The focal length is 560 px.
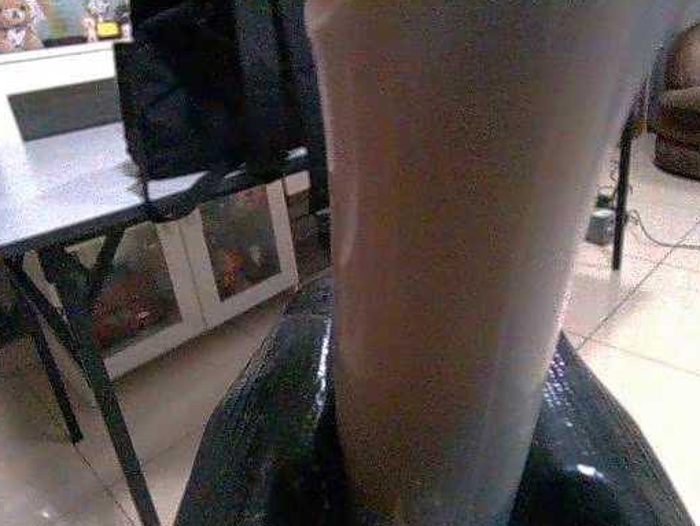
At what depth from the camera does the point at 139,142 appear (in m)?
0.669

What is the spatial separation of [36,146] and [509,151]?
112.5 centimetres

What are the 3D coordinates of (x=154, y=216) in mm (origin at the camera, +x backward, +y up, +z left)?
(-665, 55, 232)

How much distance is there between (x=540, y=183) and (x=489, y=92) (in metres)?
0.011

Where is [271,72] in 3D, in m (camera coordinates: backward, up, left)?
(-0.634, 0.218, 0.091)

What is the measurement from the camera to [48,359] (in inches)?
47.01

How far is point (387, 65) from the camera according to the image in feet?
0.181

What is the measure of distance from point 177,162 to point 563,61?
26.74 inches

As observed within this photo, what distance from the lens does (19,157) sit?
3.020ft

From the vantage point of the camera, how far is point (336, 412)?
0.202 ft

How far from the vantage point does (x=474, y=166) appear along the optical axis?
0.183ft

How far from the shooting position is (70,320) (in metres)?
0.684

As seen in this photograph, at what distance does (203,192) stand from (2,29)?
105.0 centimetres

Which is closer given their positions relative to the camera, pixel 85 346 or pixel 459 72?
pixel 459 72

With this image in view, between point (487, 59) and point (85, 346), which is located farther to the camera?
point (85, 346)

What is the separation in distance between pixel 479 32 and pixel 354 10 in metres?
0.012

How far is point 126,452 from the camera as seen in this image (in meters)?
0.775

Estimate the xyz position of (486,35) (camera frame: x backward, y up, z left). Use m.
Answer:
(-0.051, 0.021, -0.013)

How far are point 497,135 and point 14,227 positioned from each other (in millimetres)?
676

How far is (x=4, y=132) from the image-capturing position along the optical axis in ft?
3.700
